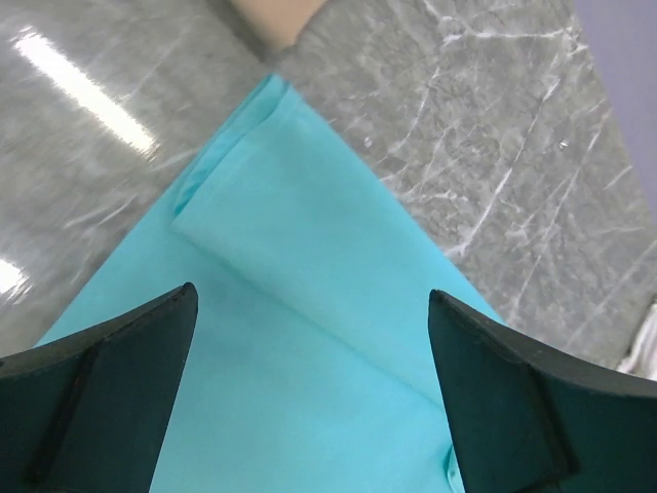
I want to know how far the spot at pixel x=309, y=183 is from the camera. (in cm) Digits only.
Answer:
29.2
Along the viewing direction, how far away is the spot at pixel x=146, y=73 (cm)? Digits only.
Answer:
23.0
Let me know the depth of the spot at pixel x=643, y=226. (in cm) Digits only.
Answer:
54.5
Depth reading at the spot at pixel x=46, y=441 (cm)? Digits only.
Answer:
7.1
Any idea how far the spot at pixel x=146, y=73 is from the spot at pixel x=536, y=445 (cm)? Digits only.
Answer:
25.3
